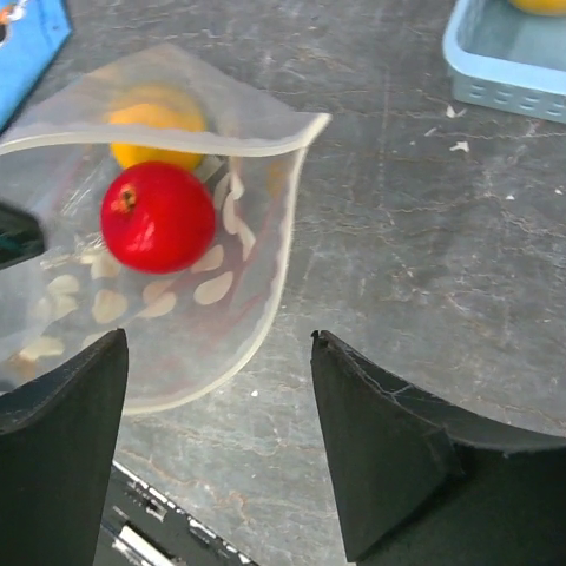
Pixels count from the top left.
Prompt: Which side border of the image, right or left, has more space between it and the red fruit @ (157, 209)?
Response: Right.

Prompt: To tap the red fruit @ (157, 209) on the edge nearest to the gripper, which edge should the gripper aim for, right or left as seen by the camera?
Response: Right.

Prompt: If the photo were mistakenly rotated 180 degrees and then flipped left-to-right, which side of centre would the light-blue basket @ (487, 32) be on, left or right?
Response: Right.

